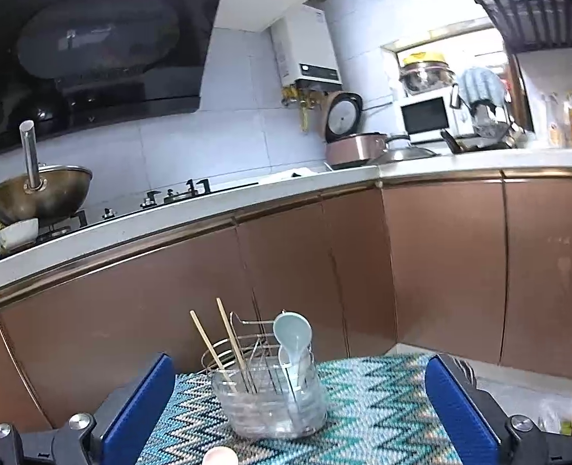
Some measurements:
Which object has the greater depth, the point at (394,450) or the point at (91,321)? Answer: The point at (91,321).
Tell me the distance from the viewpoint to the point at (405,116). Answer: 145.5cm.
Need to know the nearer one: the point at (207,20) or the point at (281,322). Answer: The point at (281,322).
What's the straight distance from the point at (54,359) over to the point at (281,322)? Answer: 46.6cm.
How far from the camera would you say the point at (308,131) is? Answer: 162.9cm.
